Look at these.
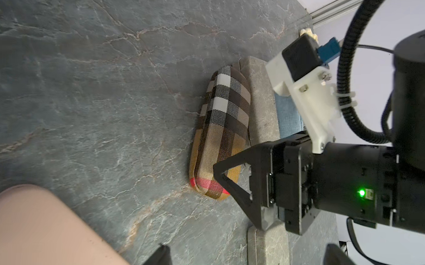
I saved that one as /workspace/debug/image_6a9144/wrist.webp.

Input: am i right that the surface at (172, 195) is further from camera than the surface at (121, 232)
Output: yep
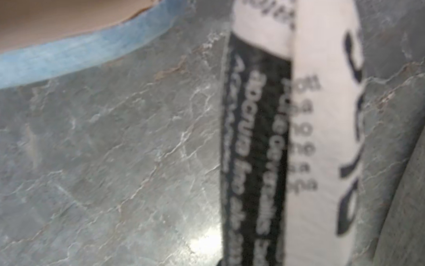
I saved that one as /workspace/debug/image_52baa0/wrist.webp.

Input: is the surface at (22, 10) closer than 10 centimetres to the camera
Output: nope
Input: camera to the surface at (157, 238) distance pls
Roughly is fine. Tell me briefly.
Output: 19 centimetres from the camera.
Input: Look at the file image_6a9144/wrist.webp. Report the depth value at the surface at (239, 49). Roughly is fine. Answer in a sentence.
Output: It's 35 centimetres away.
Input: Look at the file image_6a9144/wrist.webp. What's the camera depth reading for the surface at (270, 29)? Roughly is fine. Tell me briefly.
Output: Maybe 44 centimetres.
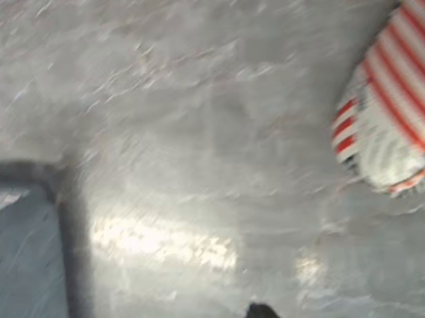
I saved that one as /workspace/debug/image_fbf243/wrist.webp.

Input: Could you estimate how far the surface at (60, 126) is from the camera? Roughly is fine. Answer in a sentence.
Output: I'd say 23 centimetres.
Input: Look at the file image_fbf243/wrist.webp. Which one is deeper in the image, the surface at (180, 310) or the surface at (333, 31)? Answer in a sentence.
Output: I think the surface at (180, 310).
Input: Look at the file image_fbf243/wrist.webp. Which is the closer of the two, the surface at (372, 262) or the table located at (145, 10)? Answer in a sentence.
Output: The table located at (145, 10) is closer.
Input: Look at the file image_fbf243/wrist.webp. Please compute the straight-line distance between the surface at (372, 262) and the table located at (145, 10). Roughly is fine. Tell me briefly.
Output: Just about 16 centimetres.
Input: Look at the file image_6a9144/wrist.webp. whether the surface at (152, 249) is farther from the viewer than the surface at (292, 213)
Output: yep
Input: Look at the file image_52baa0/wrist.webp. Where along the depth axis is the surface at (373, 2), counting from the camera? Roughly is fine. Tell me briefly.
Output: Around 11 centimetres.
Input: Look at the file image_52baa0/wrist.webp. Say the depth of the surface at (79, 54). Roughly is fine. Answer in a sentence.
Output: I'd estimate 10 centimetres.
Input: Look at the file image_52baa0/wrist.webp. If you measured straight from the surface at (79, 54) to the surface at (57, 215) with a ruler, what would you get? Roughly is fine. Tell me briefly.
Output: Around 13 centimetres, point to point.
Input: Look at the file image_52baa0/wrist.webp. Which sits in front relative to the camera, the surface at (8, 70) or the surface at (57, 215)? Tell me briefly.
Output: Should be the surface at (8, 70).
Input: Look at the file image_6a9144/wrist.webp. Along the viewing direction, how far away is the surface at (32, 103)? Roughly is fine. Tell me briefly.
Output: Roughly 17 centimetres.
